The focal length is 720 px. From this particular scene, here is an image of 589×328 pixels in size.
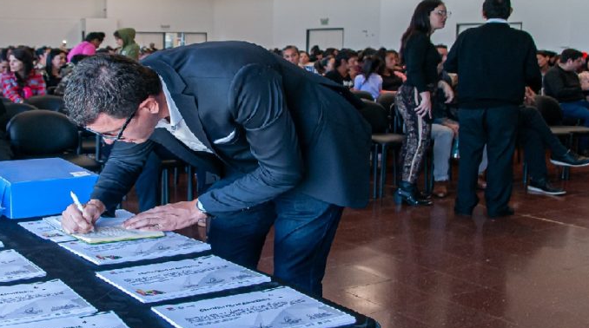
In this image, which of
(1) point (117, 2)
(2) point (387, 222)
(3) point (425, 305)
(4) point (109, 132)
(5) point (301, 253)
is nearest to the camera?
(4) point (109, 132)

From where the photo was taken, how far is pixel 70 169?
2352 millimetres

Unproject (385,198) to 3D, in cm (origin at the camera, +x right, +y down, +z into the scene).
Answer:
(71, 27, 589)

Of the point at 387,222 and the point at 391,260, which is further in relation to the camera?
the point at 387,222

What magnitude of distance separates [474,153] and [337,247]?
1462mm

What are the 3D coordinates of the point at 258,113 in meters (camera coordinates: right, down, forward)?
(-0.08, -0.12, 1.66)

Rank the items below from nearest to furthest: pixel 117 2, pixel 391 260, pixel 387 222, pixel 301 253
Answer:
1. pixel 301 253
2. pixel 391 260
3. pixel 387 222
4. pixel 117 2

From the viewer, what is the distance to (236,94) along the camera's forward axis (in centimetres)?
164

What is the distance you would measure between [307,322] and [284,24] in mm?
18453

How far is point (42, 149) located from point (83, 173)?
7.65 ft

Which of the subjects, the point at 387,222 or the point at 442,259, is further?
the point at 387,222

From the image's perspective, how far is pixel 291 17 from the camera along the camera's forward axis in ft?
62.4

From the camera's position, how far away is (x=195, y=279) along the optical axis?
5.11 ft

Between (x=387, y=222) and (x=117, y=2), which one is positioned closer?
(x=387, y=222)

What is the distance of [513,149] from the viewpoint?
5124mm

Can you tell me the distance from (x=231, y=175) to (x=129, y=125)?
0.48 meters

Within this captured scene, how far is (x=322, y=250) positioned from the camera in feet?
6.75

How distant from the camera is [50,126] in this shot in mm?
4448

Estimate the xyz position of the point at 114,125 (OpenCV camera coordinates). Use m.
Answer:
(-0.41, -0.09, 1.59)

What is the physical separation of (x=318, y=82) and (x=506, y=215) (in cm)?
371

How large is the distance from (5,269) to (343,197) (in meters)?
0.87

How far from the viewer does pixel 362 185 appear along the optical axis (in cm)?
200

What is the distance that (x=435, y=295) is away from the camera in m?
3.60
